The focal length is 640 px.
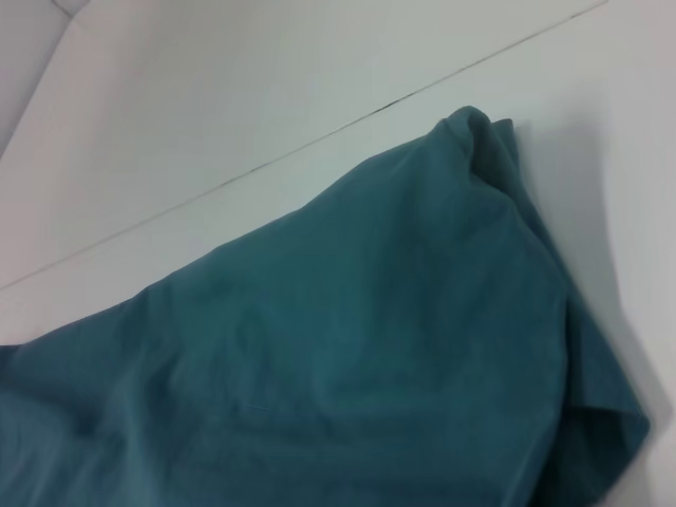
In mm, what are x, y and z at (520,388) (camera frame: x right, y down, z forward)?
(65, 48, 237)

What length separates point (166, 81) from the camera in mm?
661

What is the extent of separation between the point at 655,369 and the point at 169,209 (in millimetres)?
388

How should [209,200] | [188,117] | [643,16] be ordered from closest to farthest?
[643,16]
[209,200]
[188,117]

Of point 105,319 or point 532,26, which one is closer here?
point 532,26

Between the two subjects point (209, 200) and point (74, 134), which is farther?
point (74, 134)

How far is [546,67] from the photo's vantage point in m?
0.320

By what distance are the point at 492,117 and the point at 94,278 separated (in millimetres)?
362

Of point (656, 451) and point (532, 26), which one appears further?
point (532, 26)

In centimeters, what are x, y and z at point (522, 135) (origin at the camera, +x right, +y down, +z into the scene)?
(8.5, -5.8, 30.6)

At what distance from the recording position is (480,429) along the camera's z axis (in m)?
0.239

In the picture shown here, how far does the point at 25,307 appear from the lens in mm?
597

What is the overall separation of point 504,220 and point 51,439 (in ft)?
1.152

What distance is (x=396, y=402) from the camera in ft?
0.868

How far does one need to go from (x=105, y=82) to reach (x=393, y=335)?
65.5 centimetres

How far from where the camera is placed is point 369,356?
28.3cm

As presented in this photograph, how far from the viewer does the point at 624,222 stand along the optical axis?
250 millimetres

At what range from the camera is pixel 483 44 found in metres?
0.360

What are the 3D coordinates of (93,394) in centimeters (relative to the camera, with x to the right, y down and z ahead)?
(-16.9, 9.3, 43.6)

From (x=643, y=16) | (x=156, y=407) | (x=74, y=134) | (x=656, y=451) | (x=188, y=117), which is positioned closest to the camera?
(x=656, y=451)

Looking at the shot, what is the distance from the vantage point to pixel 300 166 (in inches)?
16.47

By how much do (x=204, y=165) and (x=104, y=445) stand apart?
0.223 m

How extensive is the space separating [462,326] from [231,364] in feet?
0.474
